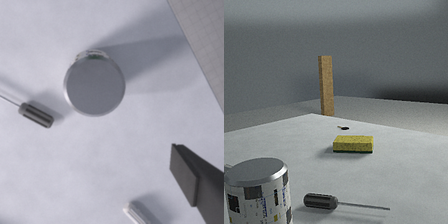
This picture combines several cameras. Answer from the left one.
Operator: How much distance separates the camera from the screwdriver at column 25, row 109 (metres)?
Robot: 0.455 metres.
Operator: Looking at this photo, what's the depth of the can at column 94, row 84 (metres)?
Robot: 0.363 metres.
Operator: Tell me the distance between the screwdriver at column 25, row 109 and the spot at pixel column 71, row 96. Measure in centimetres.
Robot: 12.3 centimetres.
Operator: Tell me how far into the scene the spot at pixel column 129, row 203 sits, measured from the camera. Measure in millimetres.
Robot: 520 millimetres.
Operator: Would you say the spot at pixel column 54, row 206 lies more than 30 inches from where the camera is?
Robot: No.
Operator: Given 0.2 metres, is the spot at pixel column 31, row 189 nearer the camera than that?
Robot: No.
